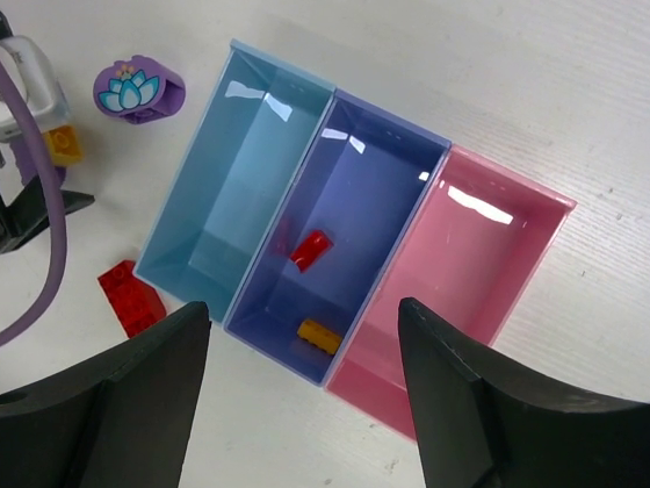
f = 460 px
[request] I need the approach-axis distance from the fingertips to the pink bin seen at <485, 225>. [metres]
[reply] 0.14
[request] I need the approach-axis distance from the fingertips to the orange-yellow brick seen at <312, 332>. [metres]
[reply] 0.09
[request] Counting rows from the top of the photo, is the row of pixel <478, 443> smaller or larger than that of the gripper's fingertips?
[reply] larger
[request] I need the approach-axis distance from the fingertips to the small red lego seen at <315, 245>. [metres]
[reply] 0.14
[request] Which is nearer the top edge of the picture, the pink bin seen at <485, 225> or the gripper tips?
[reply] the pink bin seen at <485, 225>
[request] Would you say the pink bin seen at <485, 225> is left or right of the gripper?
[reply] right
